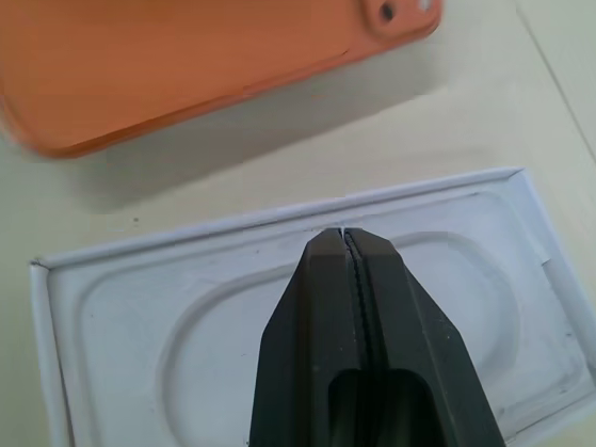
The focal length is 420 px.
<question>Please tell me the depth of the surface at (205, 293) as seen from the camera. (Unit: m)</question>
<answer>about 0.126 meters</answer>
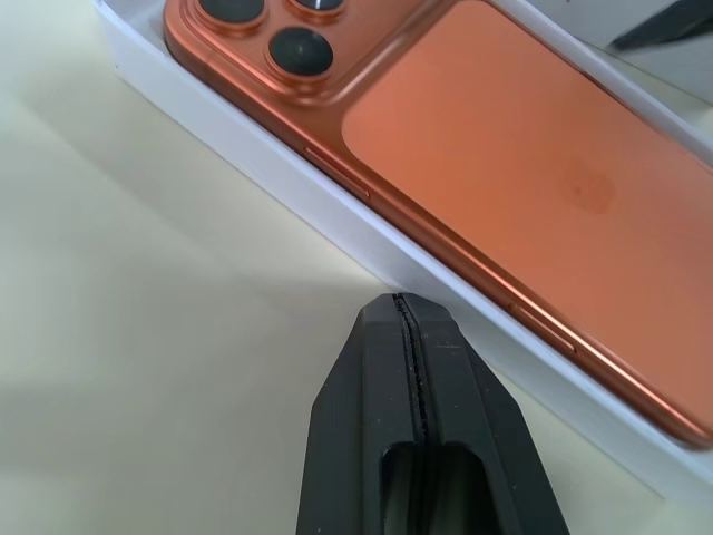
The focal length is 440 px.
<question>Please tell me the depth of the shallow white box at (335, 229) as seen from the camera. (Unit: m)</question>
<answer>about 0.097 meters</answer>
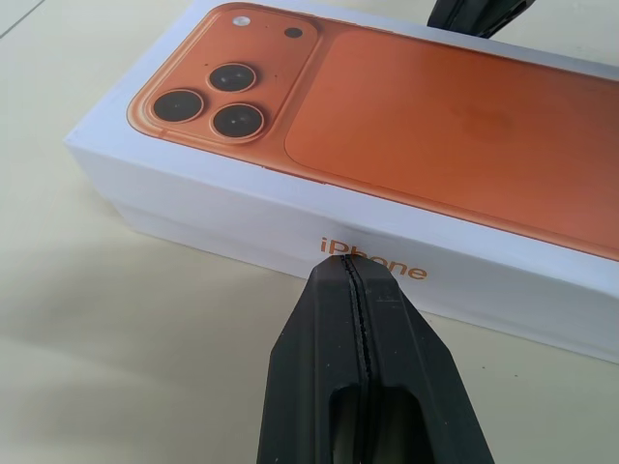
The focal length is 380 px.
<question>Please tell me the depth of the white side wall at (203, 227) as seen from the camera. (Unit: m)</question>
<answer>about 0.115 meters</answer>
